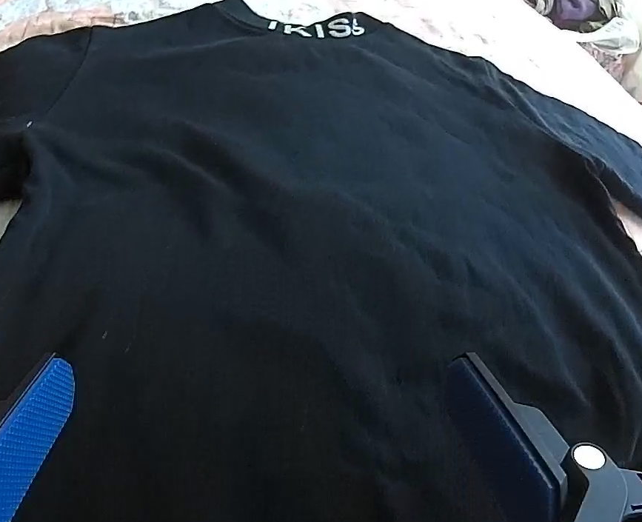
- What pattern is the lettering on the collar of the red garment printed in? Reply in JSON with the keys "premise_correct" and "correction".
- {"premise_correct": false, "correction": "The garment with lettering on its collar is black, not red, and the lettering is plain white."}
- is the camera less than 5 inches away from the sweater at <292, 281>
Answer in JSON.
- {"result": false}
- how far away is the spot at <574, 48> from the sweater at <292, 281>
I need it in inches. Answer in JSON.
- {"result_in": 26.6}
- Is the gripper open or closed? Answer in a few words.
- It is open.
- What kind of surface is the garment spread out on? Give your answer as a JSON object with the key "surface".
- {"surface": "a pale, patterned fabric cover, probably on a bed"}
